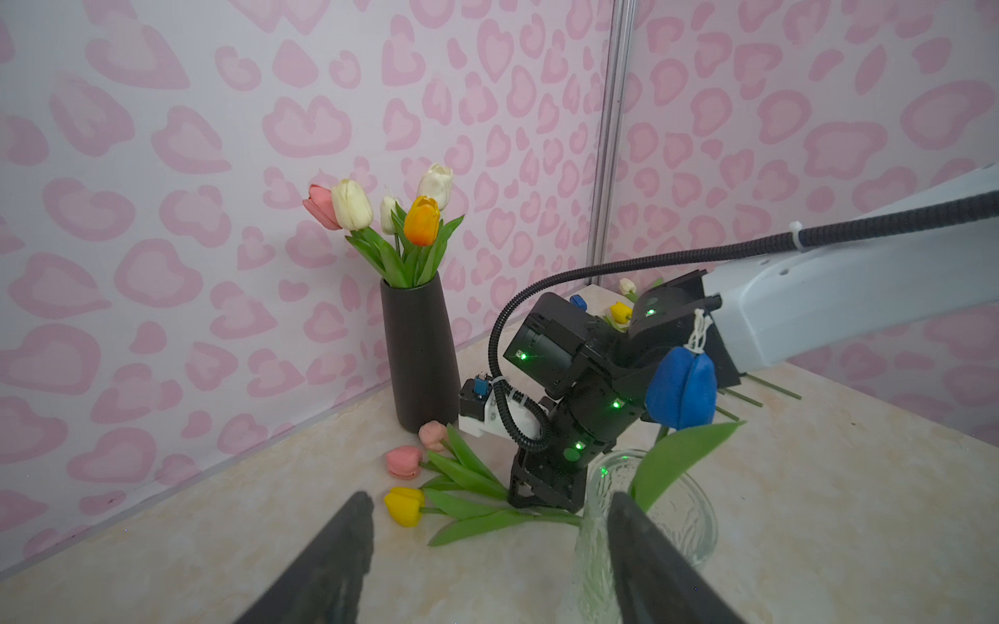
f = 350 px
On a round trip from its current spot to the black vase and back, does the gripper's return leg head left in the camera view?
No.
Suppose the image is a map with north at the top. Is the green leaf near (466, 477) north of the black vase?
No.
